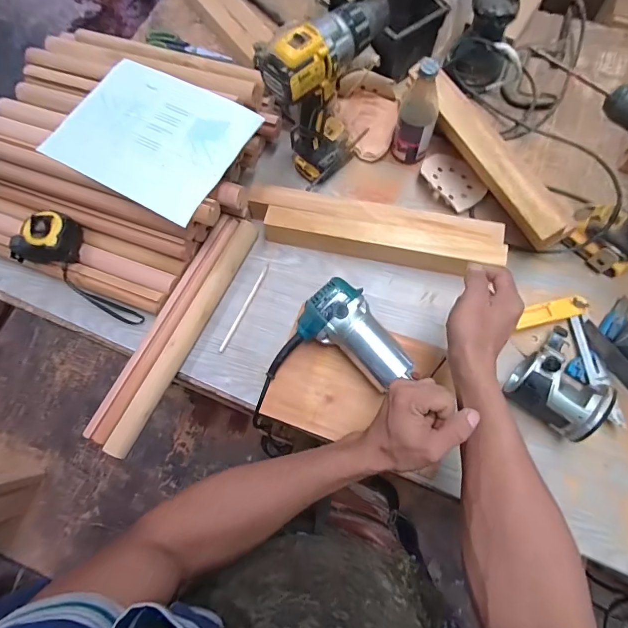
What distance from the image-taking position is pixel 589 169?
684 mm

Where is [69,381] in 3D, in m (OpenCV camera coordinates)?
(-0.927, 0.258, 1.490)

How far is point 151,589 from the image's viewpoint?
0.329 meters

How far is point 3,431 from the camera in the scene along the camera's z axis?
1493 mm

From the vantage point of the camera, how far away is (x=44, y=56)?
0.672 meters

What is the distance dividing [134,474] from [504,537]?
1.382m

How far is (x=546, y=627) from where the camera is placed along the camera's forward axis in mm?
285

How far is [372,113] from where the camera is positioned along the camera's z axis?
733 mm

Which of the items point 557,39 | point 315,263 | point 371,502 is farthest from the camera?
point 557,39

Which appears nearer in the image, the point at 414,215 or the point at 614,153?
the point at 414,215

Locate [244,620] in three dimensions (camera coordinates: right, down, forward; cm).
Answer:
(-5.4, 23.8, 30.0)

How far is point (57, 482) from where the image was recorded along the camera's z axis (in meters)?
1.395

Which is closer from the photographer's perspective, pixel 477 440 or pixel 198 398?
pixel 477 440

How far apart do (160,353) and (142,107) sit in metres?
0.383

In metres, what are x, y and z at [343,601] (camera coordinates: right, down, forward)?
(0.025, 0.249, 0.335)

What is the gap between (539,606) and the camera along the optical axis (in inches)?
11.55

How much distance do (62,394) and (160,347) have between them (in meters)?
1.180

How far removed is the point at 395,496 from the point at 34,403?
4.555 feet

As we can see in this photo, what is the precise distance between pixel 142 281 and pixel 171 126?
10.41 inches

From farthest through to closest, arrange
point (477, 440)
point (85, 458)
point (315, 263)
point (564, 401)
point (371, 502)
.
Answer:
point (85, 458) → point (315, 263) → point (371, 502) → point (564, 401) → point (477, 440)

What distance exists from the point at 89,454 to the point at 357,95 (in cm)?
144.5

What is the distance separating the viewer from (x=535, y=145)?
71.1 centimetres

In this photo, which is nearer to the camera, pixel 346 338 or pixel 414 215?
pixel 346 338
